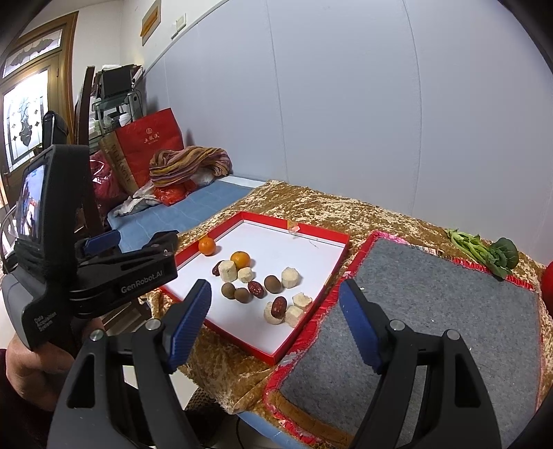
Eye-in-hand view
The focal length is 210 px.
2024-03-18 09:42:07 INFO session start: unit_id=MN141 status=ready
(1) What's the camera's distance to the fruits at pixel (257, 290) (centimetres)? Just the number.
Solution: 30
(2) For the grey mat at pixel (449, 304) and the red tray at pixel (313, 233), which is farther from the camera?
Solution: red tray
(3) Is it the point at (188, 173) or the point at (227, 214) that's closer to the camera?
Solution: point at (227, 214)
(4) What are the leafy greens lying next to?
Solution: The leafy greens are lying next to the grey mat, near its far right corner.
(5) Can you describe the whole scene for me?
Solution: A table covered in a shiny gold-brown cloth holds a red-rimmed white tray of round produce, a grey mat with a red border and some leafy greens. Behind it are plain pale panels, with bags and a folded striped cloth piled on a blue surface to the left. Black gripper parts fill the foreground, and a hand is visible at the lower left.
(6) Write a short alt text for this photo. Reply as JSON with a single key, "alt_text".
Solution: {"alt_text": "A hand-held black gripper in front of a table with a red-rimmed tray of produce, a grey mat and some leafy greens."}
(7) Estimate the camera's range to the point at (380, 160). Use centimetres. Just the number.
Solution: 45
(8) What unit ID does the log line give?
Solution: MN141
